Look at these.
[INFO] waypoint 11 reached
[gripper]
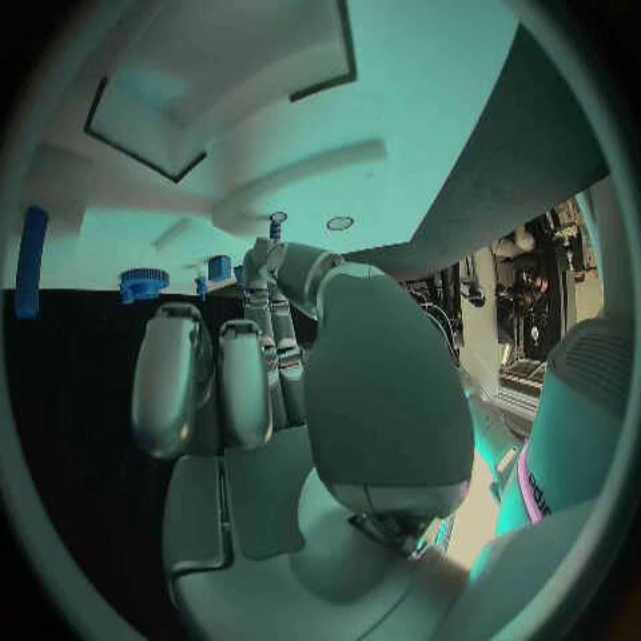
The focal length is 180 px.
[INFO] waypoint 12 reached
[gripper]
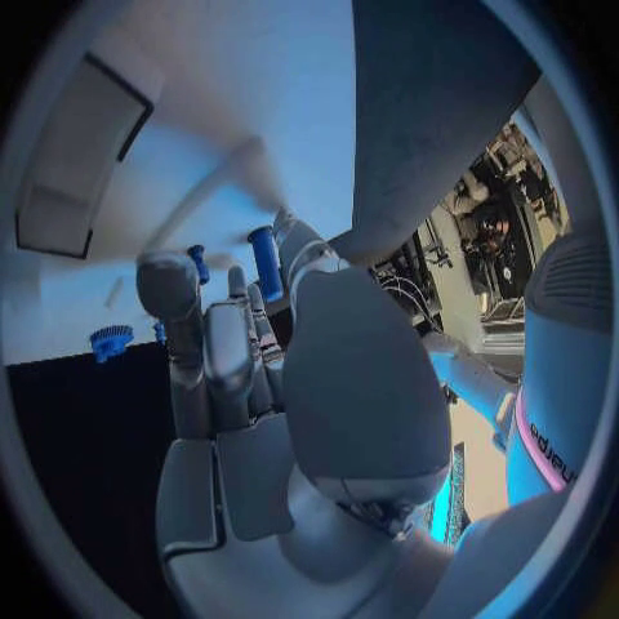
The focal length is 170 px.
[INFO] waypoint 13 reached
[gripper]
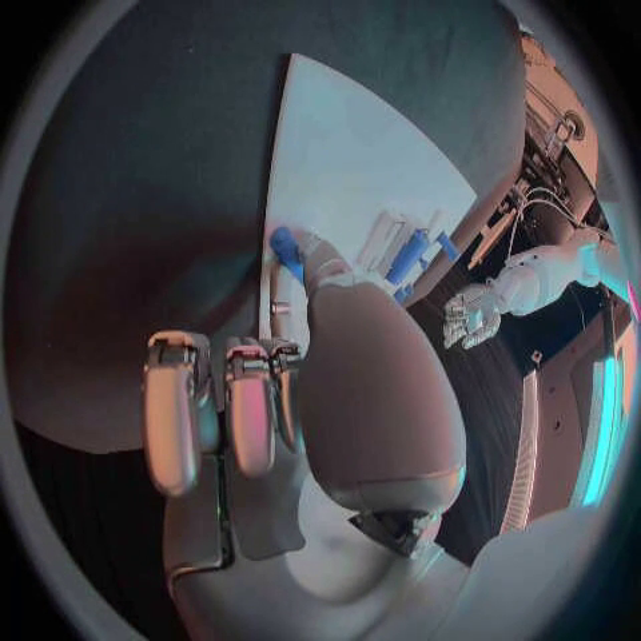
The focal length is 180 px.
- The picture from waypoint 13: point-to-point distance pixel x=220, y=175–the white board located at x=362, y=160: 8.6 centimetres.
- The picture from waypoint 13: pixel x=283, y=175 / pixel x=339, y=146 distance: 3.6 centimetres.
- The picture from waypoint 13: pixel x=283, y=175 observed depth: 8.3 centimetres.
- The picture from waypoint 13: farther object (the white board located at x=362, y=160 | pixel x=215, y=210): The white board located at x=362, y=160.
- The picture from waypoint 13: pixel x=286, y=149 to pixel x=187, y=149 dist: 4.6 centimetres.
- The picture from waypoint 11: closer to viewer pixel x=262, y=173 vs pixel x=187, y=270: Pixel x=262, y=173.
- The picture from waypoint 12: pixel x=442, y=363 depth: 39.9 centimetres.
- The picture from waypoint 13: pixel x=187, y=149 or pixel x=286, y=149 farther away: Pixel x=286, y=149.
